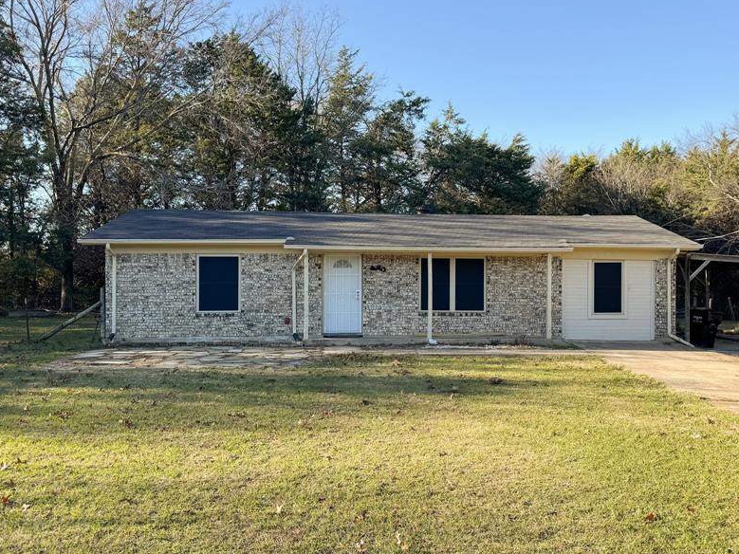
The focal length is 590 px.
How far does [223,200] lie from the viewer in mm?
26179

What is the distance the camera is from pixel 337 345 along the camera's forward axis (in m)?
13.0

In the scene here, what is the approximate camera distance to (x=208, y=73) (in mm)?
27337

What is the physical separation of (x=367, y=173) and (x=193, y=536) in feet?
87.1

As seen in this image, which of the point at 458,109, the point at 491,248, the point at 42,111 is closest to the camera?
the point at 491,248

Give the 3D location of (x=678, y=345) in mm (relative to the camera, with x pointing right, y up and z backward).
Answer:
(7314, -1625, -13507)

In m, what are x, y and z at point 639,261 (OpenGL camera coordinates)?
(6.64, 0.38, -14.08)

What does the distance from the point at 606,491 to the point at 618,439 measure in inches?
59.1

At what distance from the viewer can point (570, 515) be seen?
3716 millimetres

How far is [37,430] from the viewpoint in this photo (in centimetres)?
576

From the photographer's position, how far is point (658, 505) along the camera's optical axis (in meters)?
3.87

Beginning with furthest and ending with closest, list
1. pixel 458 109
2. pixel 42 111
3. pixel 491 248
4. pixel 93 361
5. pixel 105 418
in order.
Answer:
pixel 458 109
pixel 42 111
pixel 491 248
pixel 93 361
pixel 105 418

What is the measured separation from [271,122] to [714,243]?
19492 mm

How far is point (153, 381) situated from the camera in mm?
8443

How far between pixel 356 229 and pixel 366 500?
1176 cm

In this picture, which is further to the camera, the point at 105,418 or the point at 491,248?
the point at 491,248

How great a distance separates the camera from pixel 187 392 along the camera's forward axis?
7702mm

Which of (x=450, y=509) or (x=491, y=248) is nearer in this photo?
(x=450, y=509)

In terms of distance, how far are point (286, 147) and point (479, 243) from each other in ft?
52.3

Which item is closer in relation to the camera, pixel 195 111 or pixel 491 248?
pixel 491 248

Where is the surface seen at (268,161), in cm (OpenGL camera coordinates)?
(-459, 530, -2727)

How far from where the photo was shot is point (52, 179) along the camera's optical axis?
83.9 feet

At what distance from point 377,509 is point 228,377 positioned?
5463 millimetres
